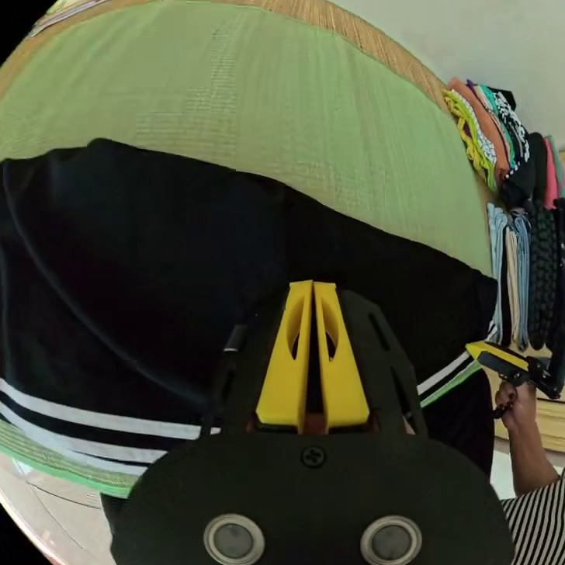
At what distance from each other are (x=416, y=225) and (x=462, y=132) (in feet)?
1.726

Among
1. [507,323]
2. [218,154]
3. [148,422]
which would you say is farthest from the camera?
[507,323]

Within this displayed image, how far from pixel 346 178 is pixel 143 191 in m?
0.248

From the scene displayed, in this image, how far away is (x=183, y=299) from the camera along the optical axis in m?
0.182

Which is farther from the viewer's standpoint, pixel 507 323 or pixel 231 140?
pixel 507 323

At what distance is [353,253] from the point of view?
0.246 m

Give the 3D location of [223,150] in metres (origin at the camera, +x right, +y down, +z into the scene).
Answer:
(-0.071, -0.150, 0.223)

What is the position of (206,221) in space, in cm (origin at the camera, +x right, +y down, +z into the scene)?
(-7.1, -5.6, 19.4)

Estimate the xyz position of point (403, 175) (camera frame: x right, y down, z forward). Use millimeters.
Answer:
(205, -192, 321)

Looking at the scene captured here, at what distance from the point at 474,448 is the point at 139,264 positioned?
0.614 meters

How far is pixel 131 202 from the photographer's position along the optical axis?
0.173 meters

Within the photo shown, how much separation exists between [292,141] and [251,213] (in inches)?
5.11

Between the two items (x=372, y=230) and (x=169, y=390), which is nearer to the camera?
(x=169, y=390)

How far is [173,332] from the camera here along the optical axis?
0.573ft

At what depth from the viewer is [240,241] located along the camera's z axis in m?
0.202

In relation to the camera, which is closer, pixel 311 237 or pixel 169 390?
pixel 169 390

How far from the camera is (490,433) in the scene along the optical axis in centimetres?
25.6

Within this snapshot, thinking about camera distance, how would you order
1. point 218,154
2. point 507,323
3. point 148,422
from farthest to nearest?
point 507,323
point 218,154
point 148,422

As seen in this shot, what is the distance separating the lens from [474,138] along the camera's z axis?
415mm

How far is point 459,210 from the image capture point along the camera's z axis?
1.277 feet

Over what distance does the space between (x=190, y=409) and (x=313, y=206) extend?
23.9 cm

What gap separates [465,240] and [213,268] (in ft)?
1.731

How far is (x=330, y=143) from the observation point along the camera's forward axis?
272 millimetres
